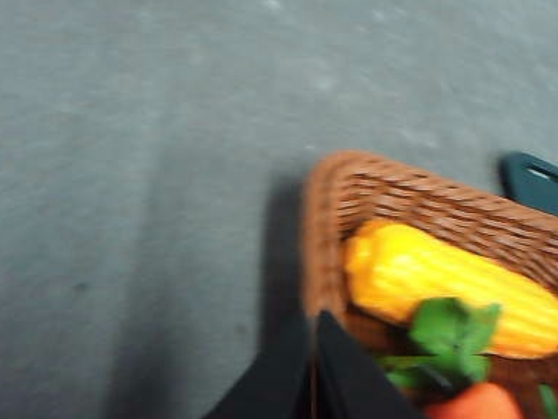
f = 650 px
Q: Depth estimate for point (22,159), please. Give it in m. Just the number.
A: 0.320
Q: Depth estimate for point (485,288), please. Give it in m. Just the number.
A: 0.311
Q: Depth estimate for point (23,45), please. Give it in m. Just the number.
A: 0.361
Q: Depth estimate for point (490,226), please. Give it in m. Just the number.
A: 0.352
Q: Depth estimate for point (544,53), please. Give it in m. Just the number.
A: 0.638
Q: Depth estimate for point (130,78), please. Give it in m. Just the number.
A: 0.380
